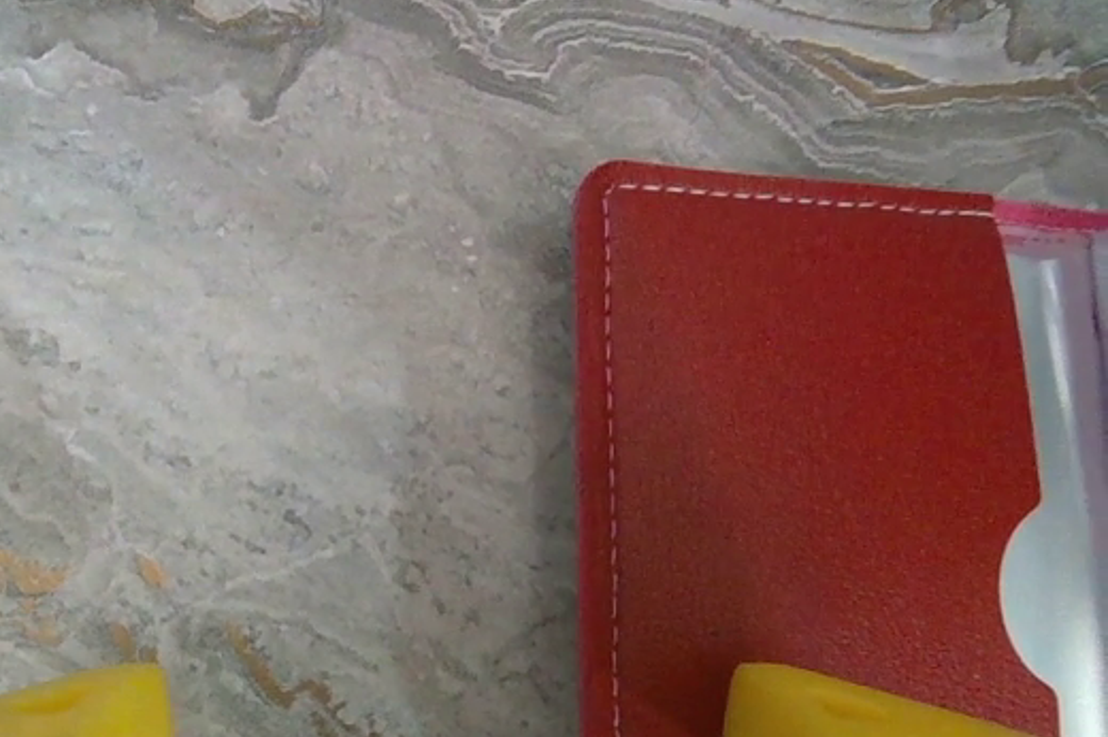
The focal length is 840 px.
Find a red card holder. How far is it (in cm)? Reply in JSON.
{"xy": [806, 469], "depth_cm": 10.1}
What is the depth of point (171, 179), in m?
0.112
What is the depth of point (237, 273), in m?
0.111
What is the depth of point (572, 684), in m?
0.108
